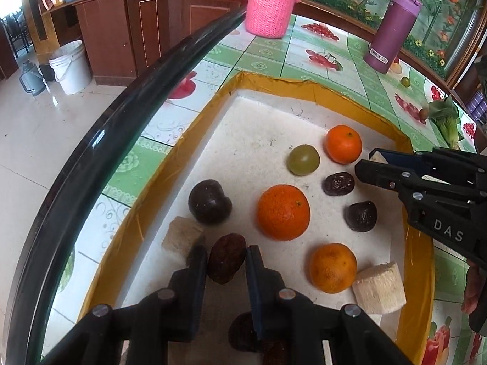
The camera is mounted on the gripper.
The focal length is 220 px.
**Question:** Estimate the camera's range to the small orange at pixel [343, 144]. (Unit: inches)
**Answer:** 6 in

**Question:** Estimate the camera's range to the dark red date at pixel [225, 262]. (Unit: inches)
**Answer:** 4 in

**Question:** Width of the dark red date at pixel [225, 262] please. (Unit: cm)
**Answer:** 2 cm

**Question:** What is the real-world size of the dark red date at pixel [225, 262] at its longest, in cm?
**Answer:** 3 cm

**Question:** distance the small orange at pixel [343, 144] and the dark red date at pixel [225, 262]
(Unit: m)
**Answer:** 0.13 m

